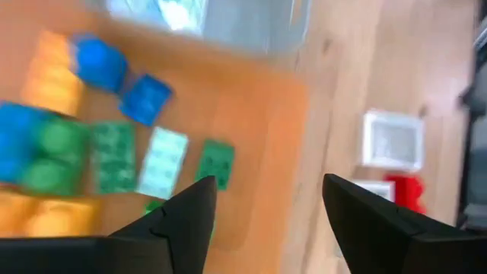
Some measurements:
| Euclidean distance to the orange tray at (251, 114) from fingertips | 173mm |
